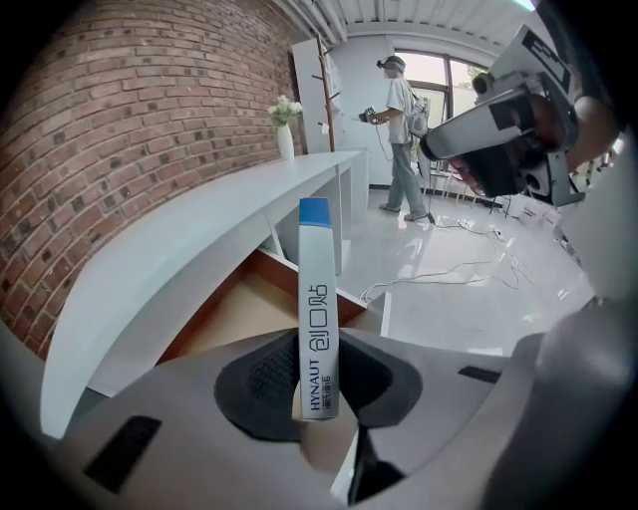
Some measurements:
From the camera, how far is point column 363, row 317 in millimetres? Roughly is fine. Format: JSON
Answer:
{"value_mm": 257}
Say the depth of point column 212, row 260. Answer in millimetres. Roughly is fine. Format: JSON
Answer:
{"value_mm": 156}
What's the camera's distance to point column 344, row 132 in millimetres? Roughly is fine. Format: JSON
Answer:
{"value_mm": 1969}
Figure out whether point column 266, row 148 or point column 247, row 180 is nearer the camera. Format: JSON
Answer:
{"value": "point column 247, row 180"}
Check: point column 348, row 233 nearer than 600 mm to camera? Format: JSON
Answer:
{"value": false}
